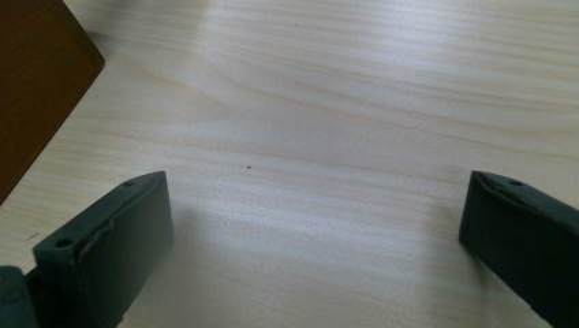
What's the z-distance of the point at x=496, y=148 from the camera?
That's 4.4 in.
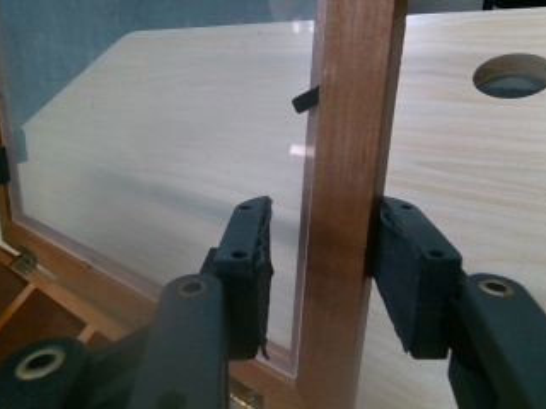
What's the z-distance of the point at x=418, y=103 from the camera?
That's 10.5 in.
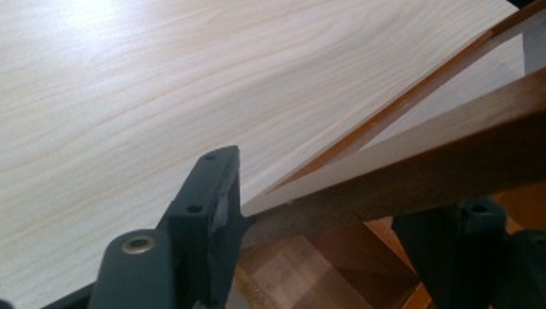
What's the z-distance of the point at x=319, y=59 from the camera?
That's 12.6 in.
